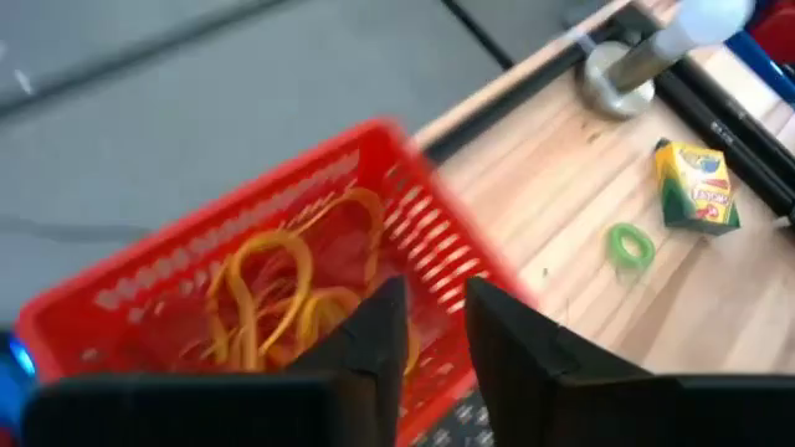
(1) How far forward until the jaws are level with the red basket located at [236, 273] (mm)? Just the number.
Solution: 64
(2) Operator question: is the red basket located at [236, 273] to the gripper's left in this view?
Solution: Yes.
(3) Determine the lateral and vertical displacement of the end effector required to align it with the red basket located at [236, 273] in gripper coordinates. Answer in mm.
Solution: 83 left and 25 down
